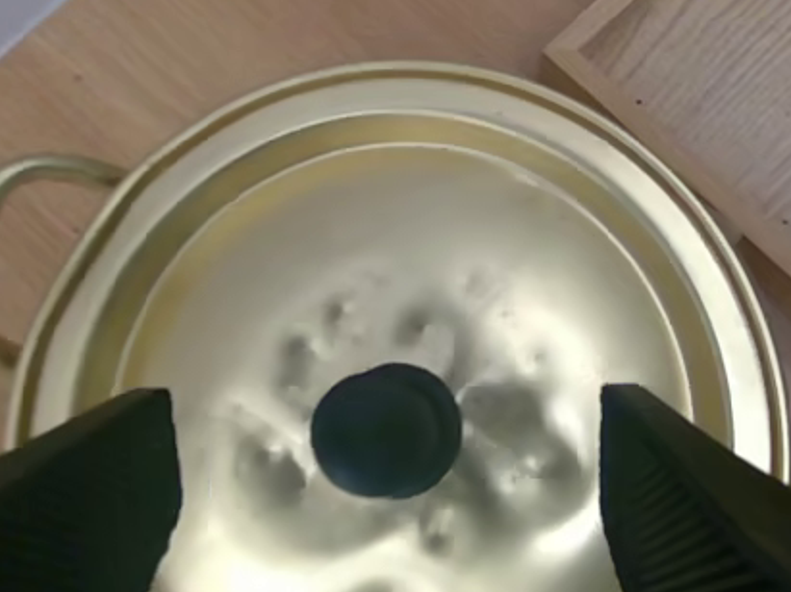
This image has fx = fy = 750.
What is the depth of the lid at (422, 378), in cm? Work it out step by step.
Actual size ~ 16.8 cm
Edge pixels: (20, 378), (778, 378)
Size in the image = 778 - 20 = 758 px
Distance = focal length * actual size / size in the image = 750 * 16.8 / 758 = 16.6 cm
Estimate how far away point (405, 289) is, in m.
0.170
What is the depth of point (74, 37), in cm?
26.7
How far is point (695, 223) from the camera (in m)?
0.171
